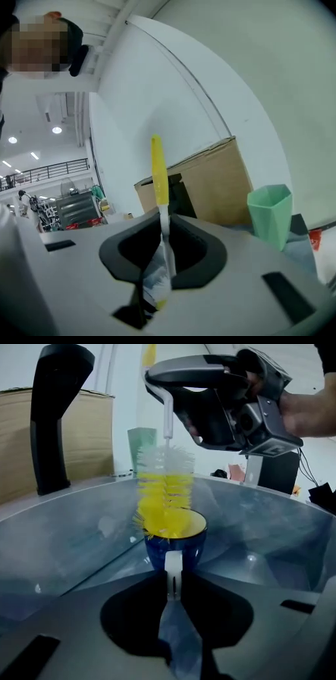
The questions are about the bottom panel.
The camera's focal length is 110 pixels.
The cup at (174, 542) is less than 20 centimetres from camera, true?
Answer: Yes.
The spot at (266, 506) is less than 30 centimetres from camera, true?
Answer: Yes.
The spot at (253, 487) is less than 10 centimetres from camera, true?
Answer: No.
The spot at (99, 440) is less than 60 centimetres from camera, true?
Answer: Yes.
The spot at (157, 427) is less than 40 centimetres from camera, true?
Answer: No.
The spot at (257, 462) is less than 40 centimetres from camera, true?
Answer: No.
